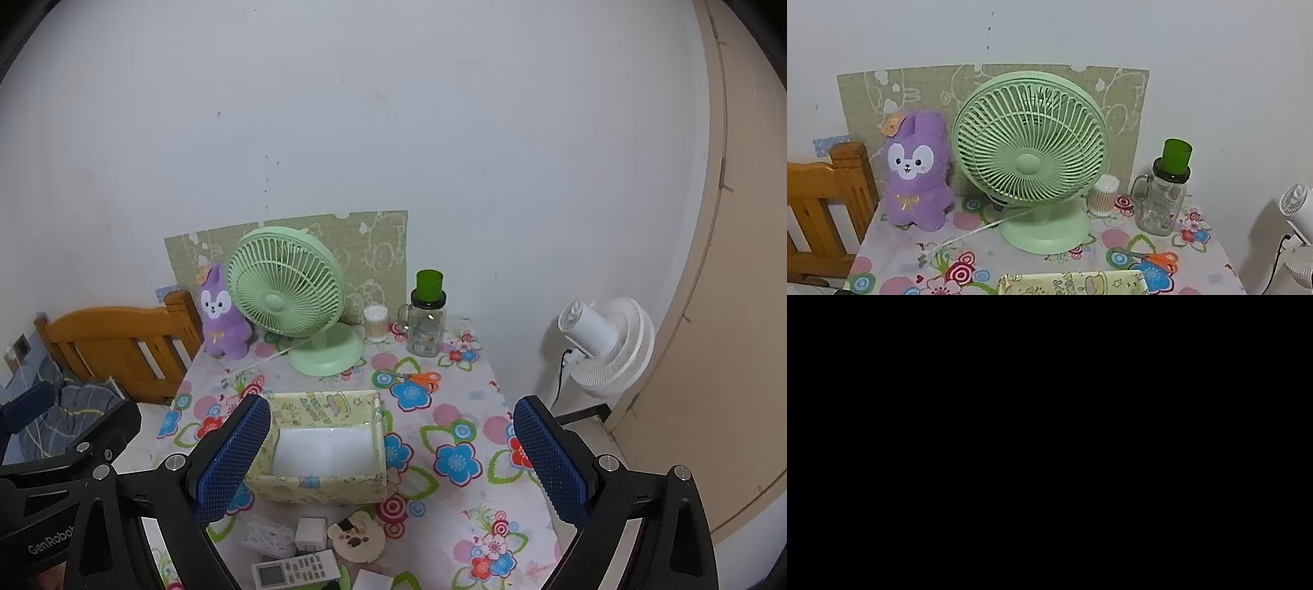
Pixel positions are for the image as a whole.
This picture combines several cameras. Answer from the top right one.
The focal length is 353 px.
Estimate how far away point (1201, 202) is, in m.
0.806
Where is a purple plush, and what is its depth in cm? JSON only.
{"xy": [913, 172], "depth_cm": 63.4}
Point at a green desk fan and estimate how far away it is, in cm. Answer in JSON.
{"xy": [1032, 157], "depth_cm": 46.5}
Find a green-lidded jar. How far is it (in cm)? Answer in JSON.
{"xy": [1168, 186], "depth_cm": 59.5}
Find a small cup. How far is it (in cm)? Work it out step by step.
Position in the image: (1105, 196)
Edge pixels: (1095, 214), (1110, 175)
Span in the image = √((1110 − 1095)² + (214 − 175)²) = 42 px
Physical span ≈ 8.8 cm
Distance = focal length × physical span ÷ span in the image = 353 × 8.8 ÷ 42 = 74.0 cm
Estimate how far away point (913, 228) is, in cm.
69.0
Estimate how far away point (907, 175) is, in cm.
63.4
